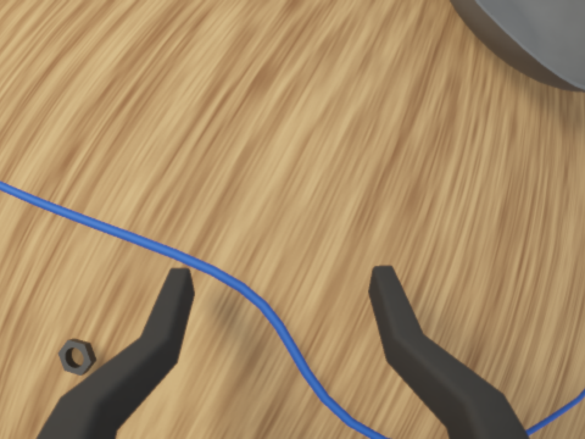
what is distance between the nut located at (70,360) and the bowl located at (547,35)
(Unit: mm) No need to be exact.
About 349 mm

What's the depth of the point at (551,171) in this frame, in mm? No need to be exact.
About 179 mm

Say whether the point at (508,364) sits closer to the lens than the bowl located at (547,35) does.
Yes

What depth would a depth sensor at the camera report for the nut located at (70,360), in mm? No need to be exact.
About 116 mm

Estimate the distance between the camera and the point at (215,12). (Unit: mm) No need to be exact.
About 161 mm

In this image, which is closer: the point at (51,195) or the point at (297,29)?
The point at (51,195)

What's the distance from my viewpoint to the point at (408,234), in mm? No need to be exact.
About 153 mm

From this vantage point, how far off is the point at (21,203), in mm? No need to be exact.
About 127 mm

